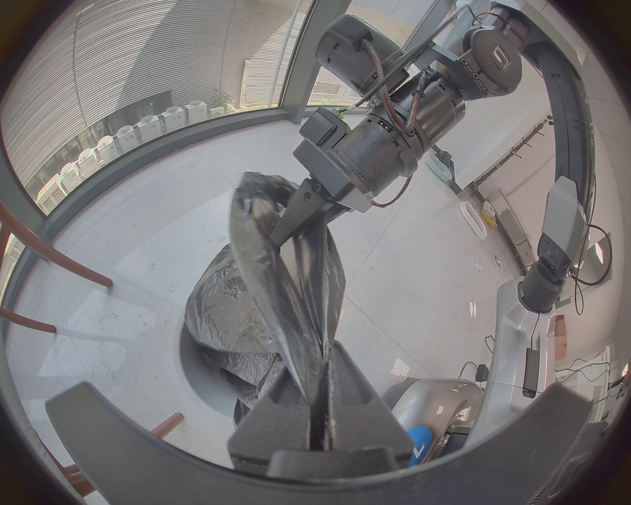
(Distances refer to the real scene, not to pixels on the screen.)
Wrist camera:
From point column 380, row 369, how far is point column 353, row 227? Round it.
Answer: 56 cm
Give me the range from the camera to point column 353, row 331. Round it.
Answer: 53 cm
delta depth point column 451, row 252 vs point column 353, row 227? Round it.
Answer: 24 cm
